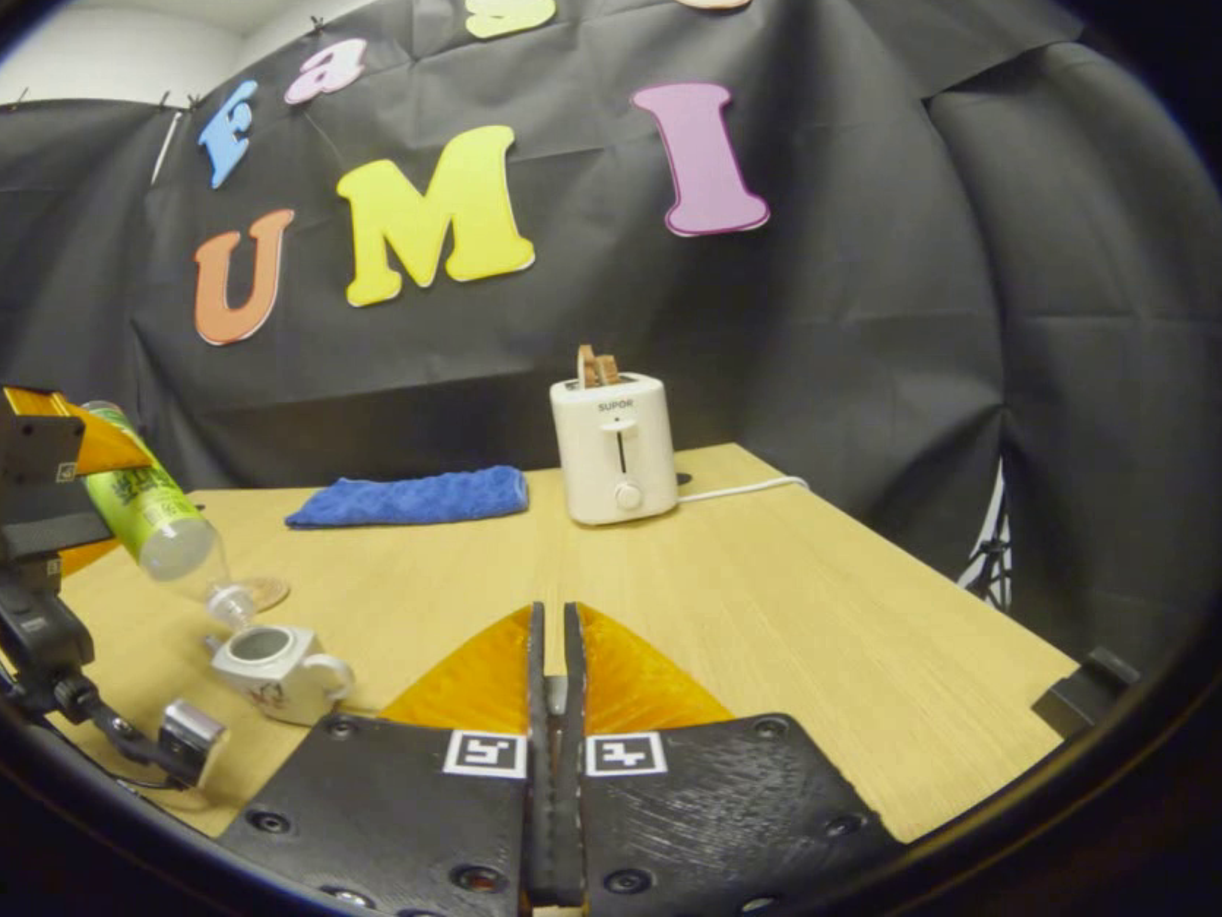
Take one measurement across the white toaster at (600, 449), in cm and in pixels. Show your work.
Physical size ≈ 11.8 cm
Opposite edges: (560, 456), (670, 439)
Apparent size = √((670 - 560)² + (456 - 439)²) = 111 px
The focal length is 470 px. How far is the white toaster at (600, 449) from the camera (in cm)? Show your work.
Distance from the camera = focal length × physical size / apparent size = 470 × 11.8 / 111 = 50.0 cm
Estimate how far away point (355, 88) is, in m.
0.730
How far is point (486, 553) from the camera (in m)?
0.453
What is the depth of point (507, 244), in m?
0.701
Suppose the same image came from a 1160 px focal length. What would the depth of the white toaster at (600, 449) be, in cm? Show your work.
Distance from the camera = focal length × physical size / apparent size = 1160 × 11.8 / 111 = 123.3 cm
